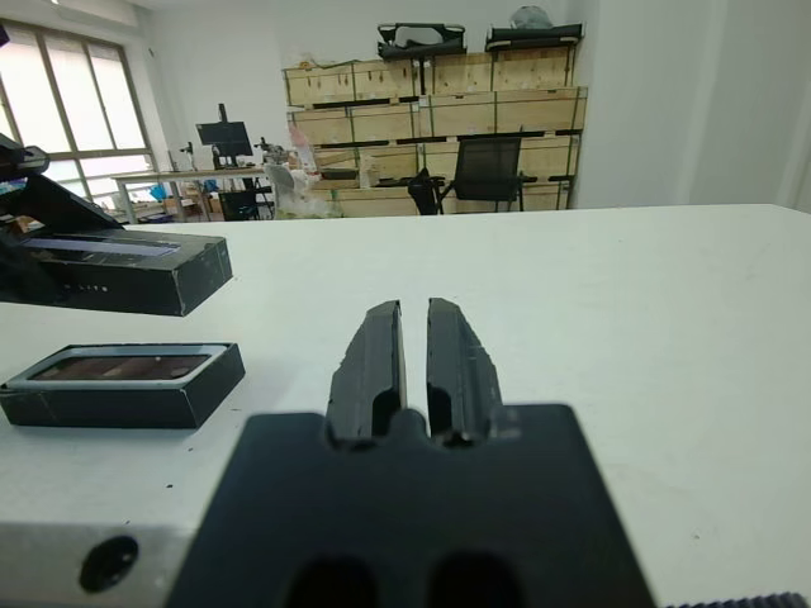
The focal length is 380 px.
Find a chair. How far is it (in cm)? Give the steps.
Position in the image: (488, 171)
Edge pixels: (482, 136), (483, 200)
Apparent size = sqrt((483 - 482)^2 + (200 - 136)^2) = 64 px
Real size: about 38.5 cm
Depth = focal length * real size / apparent size = 380 * 38.5 / 64 = 228.6 cm
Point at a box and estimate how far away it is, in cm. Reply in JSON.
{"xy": [121, 399], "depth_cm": 17.4}
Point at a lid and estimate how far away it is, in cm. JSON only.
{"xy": [121, 269], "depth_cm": 17.5}
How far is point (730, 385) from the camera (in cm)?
18.6
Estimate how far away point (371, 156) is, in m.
2.89
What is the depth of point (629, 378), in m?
0.20
